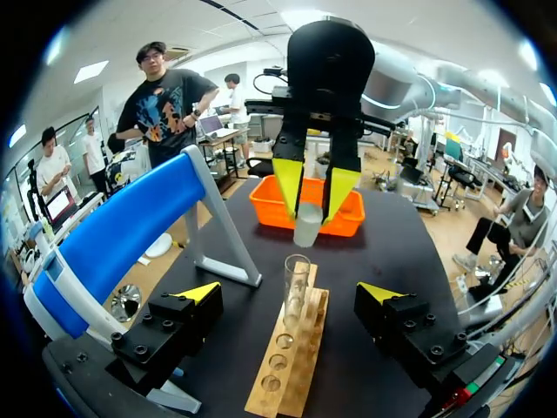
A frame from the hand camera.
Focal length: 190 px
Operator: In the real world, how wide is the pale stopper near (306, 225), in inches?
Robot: approx. 0.7 in
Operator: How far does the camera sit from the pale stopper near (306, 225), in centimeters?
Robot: approx. 11.7 cm
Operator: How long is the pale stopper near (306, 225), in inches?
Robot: approx. 1.2 in
